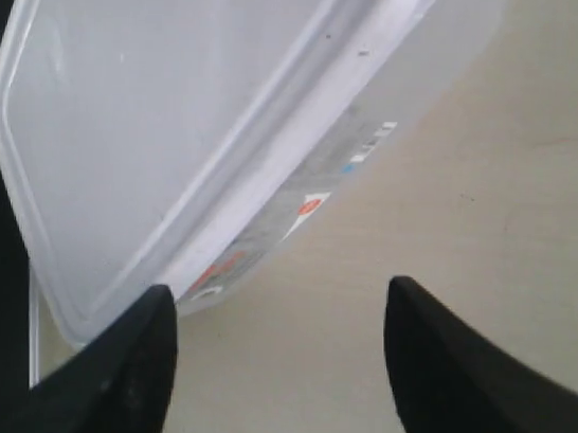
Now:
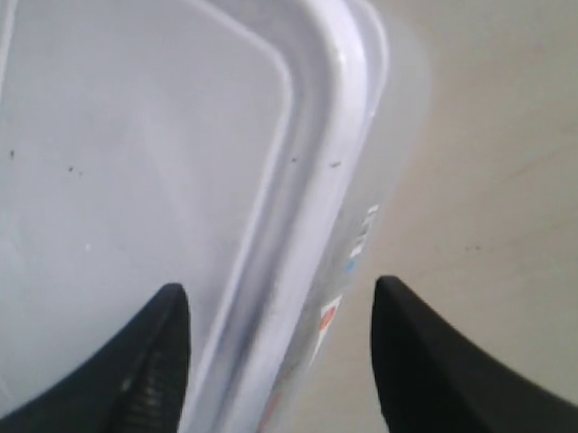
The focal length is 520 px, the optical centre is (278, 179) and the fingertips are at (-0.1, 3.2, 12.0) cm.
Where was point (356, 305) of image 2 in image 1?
[340, 211]
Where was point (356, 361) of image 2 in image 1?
[320, 256]
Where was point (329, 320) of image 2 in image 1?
[311, 210]
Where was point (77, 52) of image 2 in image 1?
out of view
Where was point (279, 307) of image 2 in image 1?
[264, 167]
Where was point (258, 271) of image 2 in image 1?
[258, 131]
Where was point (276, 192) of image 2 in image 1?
[300, 64]
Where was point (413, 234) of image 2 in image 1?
[417, 165]
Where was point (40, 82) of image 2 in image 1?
out of view
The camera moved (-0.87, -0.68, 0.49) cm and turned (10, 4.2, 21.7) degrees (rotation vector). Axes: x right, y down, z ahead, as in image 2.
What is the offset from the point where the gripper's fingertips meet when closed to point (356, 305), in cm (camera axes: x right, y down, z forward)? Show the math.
In image 1: (340, 211)
Lens distortion: small
Corrected for the turn = (340, 211) rotated by (-10, -4.2, -21.7) degrees = (328, 283)
Shift in x = 328 - 356 = -28 px
Pixels from centre = 328 - 278 = 50 px
Depth = (focal length × move right - pixels from centre × move ahead) / shift = (520 × (-0.87) - 50 × 0.49) / (-28) = (-452.4 - 24.5) / (-28) = -476.9 / (-28) = 17.0 cm
Right of the camera = (x - centre x) × depth / focal length = (356 - 278) × 17.0 / 520 = 2.5 cm
Down from the camera = (y - centre y) × depth / focal length = (305 - 179) × 17.0 / 520 = 4.1 cm
Offset = (right, down, depth) - fingertips = (2.5, 4.1, 17.0) - (-0.1, 3.2, 12.0) = (2.6, 0.9, 5.0) cm
Between the fingers? no
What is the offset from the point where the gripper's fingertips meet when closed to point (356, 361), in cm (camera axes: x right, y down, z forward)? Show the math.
In image 1: (320, 256)
Lens distortion: small
Corrected for the turn = (320, 256) rotated by (-10, -4.2, -21.7) degrees = (327, 334)
Shift in x = 327 - 356 = -29 px
Pixels from centre = 327 - 278 = 49 px
Depth = (focal length × move right - pixels from centre × move ahead) / shift = (520 × (-0.87) - 49 × 0.49) / (-29) = (-452.4 - 24.01) / (-29) = -476.41 / (-29) = 16.4 cm
Right of the camera = (x - centre x) × depth / focal length = (356 - 278) × 16.4 / 520 = 2.5 cm
Down from the camera = (y - centre y) × depth / focal length = (361 - 179) × 16.4 / 520 = 5.7 cm
Offset = (right, down, depth) - fingertips = (2.5, 5.7, 16.4) - (-0.1, 3.2, 12.0) = (2.6, 2.5, 4.4) cm
Between the fingers? no
